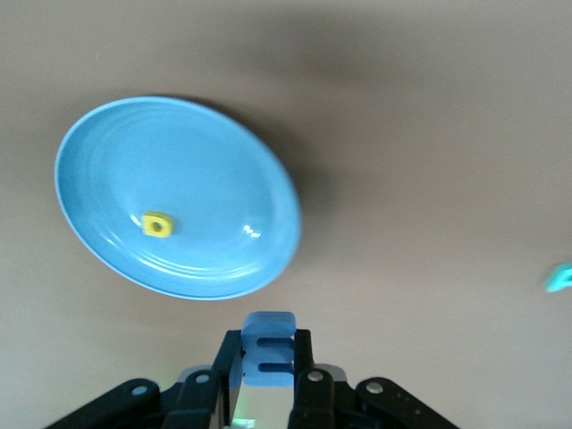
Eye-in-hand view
[request] I'd like to know how much farther pixel (558, 341) is than pixel (175, 401) from where the camera is. Give it in millimetres. A rough figure will do. Answer in JSON.
[reply] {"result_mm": 271}
[request] How far away does the blue plate seen at (206, 161) sit from the point where this was shot in millimetres? A rough figure will do. Answer in JSON.
[reply] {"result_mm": 274}
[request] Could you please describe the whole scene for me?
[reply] A blue plate with a small yellow piece on it rests on a plain, greyish-beige surface. Black gripper fingers with a light blue piece between them reach in from the bottom, and part of a small teal object shows at the right edge.
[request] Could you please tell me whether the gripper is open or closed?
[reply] Partly open, around a light blue piece.
[request] Pixel (120, 154) — depth in millimetres? A rough figure will do. Answer in JSON.
[reply] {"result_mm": 276}
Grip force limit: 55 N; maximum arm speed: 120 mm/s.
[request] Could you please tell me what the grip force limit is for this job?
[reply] The grip force limit is 55 N.
[request] Is pixel (172, 89) located more distant from the camera compared to pixel (502, 18)? Answer in JSON.
[reply] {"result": true}
